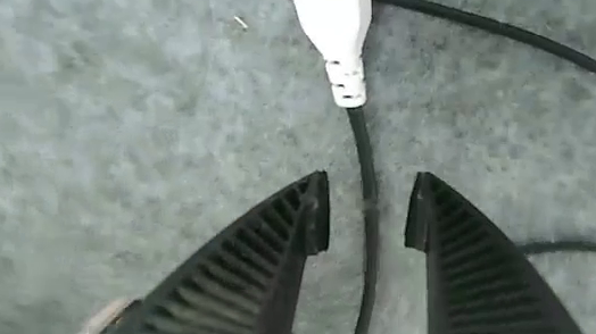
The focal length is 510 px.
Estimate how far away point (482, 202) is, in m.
0.171
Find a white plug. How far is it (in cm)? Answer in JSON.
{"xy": [332, 0], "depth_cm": 13.5}
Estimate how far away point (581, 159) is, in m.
0.166
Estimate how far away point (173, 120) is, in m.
0.162
